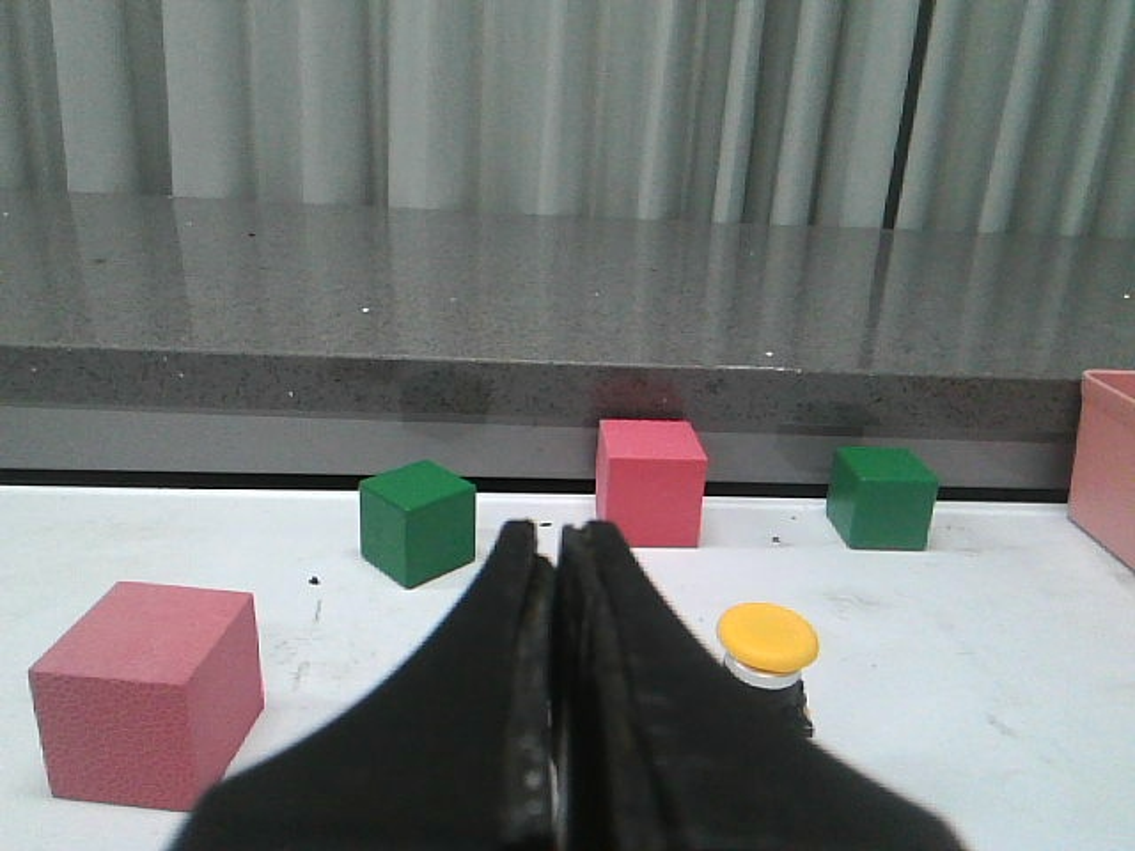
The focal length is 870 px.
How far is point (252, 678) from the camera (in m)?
0.370
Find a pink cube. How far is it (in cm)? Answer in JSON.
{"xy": [148, 692], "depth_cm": 31.2}
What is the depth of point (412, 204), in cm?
114.9
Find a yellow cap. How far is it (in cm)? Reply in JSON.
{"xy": [767, 637], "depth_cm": 32.7}
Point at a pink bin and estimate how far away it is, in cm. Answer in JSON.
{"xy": [1102, 497], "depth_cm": 55.2}
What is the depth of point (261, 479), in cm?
58.6
